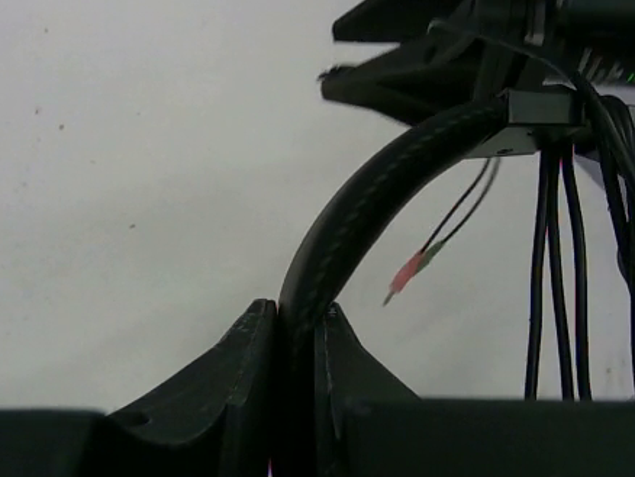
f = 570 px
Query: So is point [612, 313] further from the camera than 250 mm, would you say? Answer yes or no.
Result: Yes
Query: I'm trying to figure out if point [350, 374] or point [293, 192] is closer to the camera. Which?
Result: point [350, 374]
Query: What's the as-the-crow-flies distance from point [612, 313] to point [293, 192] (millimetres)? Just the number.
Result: 352
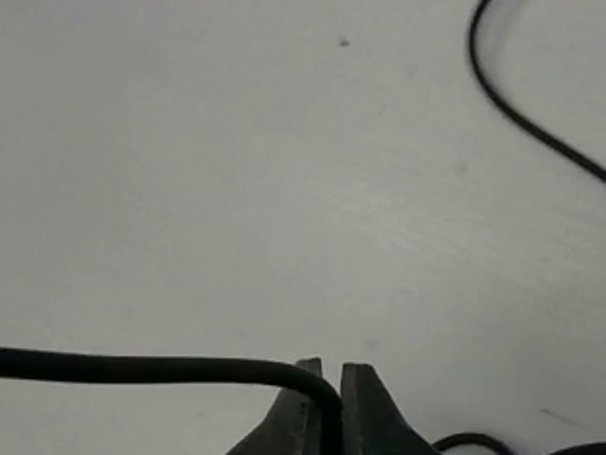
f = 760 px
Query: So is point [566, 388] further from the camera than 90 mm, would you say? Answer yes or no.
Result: Yes
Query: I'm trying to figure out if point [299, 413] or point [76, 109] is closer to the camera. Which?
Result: point [299, 413]
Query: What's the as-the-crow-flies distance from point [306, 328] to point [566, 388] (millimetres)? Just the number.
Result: 89
